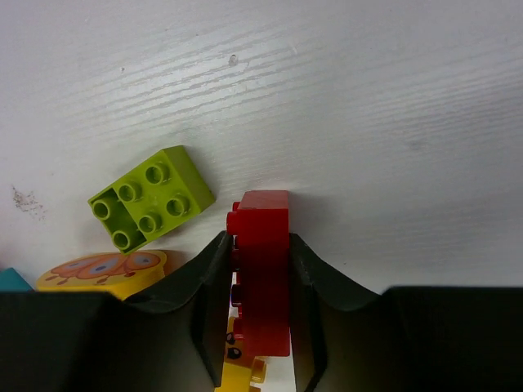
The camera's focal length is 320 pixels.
Let me know whether the green brick near x=164, y=192 exceeds 18 millimeters in width.
yes
In the real world, how long is the green brick near x=164, y=192? No need to be exact.
roughly 49 millimeters
